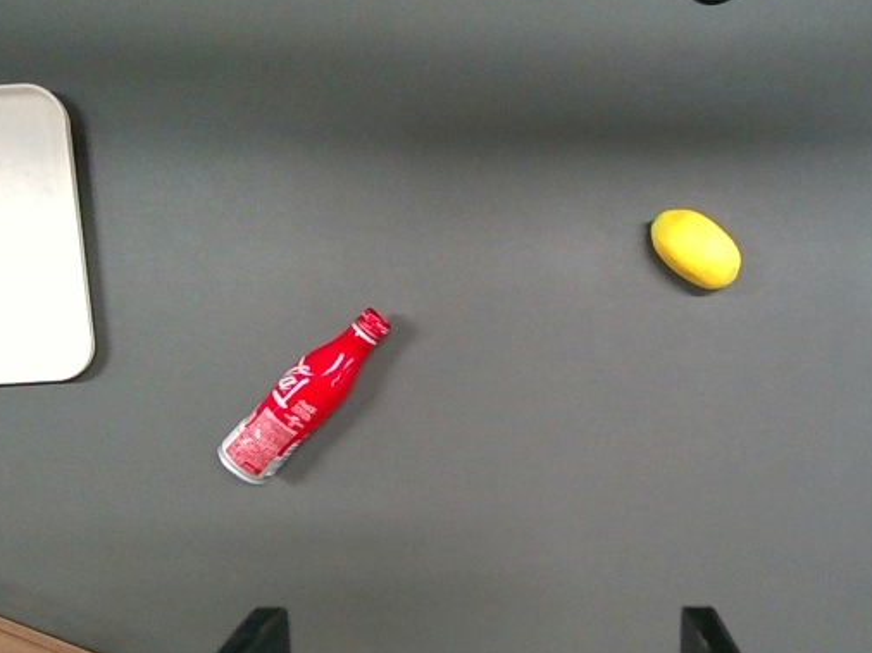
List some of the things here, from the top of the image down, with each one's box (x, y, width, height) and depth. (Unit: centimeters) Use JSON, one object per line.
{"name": "yellow lemon", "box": [650, 208, 91, 81], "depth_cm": 53.6}
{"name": "red bottle", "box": [217, 308, 174, 176], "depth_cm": 54.2}

